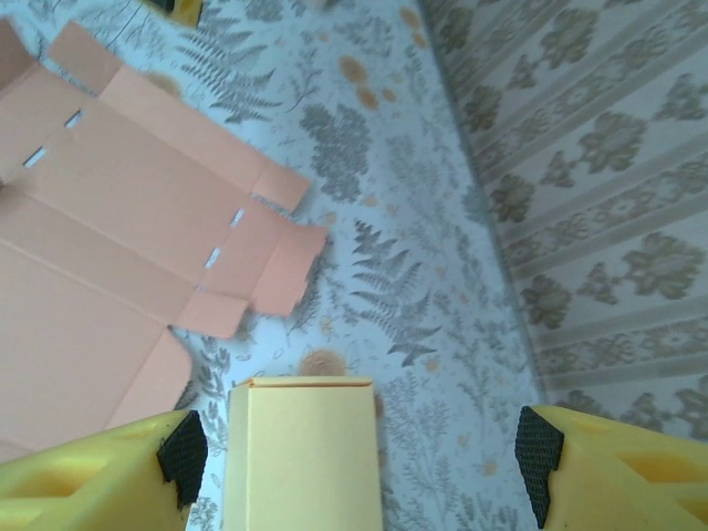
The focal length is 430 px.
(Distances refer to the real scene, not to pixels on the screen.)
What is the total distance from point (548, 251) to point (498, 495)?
282mm

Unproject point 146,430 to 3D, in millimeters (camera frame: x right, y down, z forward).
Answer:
(-39, 31, 80)

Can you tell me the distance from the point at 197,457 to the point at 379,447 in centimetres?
31.7

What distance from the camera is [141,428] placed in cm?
8.0

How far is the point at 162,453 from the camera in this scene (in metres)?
0.074

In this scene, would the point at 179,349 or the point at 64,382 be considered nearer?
the point at 64,382

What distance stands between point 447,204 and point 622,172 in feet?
0.620

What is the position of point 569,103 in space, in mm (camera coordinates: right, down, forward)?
(248, -189, 500)

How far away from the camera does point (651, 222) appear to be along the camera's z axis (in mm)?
431

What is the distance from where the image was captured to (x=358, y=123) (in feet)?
1.644

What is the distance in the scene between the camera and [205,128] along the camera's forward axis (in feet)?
1.295

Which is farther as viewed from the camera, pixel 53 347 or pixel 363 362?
pixel 363 362

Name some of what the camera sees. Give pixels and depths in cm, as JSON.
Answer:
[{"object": "yellow box", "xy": [304, 465], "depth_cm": 30.0}, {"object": "pink sheet", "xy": [100, 254], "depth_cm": 31.5}]

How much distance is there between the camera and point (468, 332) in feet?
1.573

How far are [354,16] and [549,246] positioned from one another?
1.274 ft

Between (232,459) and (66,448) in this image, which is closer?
(66,448)

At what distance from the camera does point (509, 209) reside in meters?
0.573

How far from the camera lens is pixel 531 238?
1.793 ft
